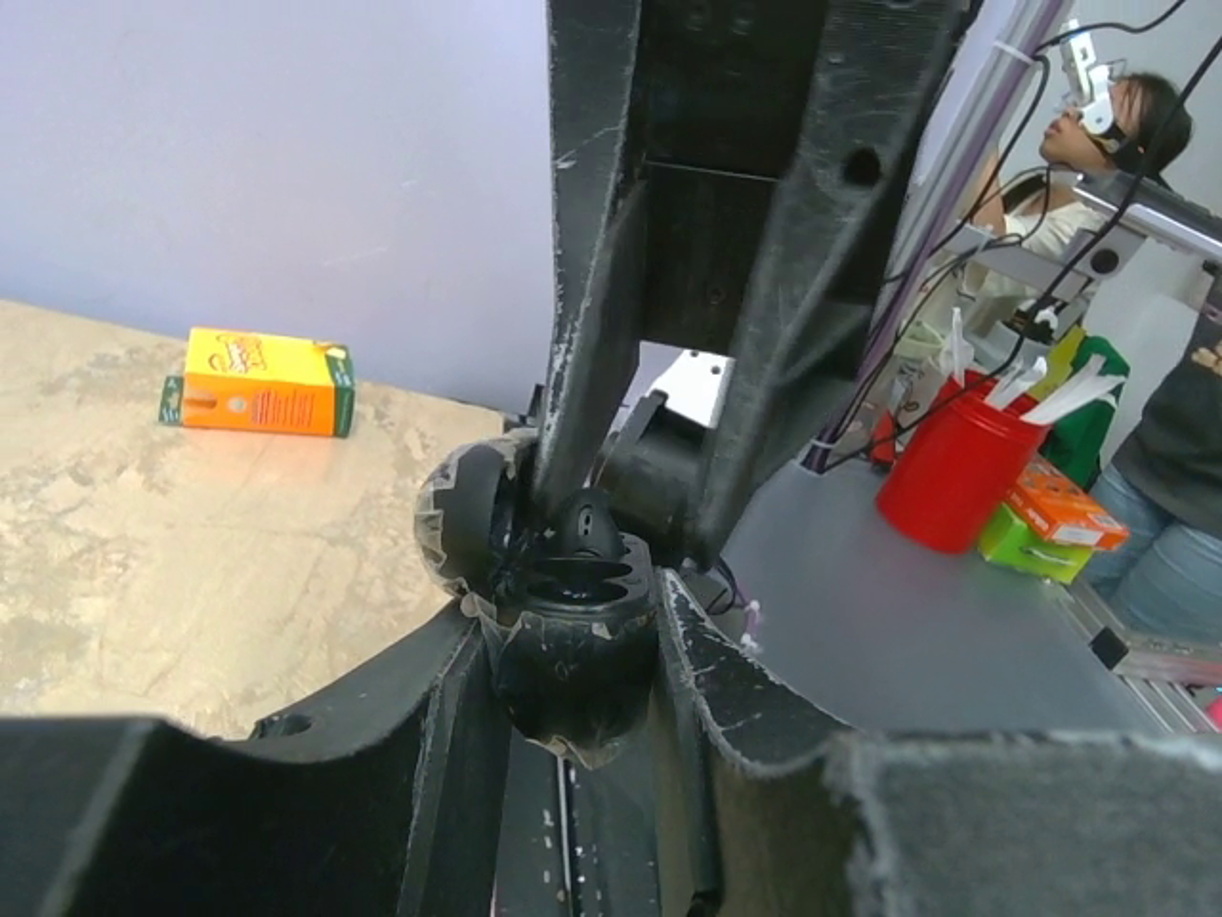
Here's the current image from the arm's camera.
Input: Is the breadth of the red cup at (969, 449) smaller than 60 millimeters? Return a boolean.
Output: False
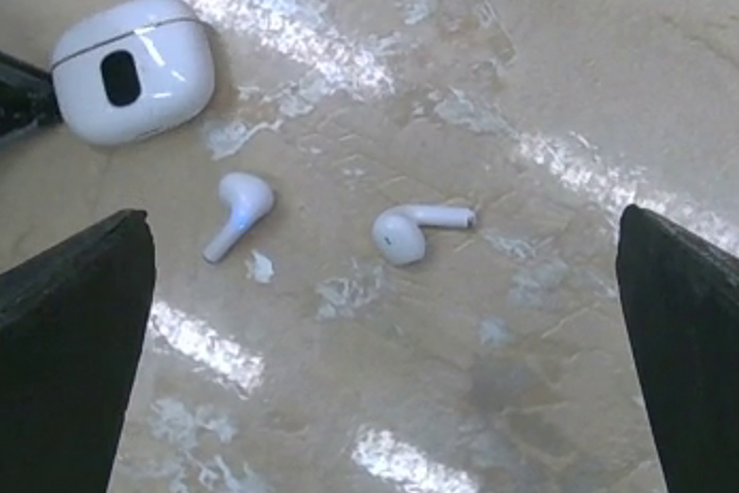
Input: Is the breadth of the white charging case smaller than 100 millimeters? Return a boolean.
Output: True
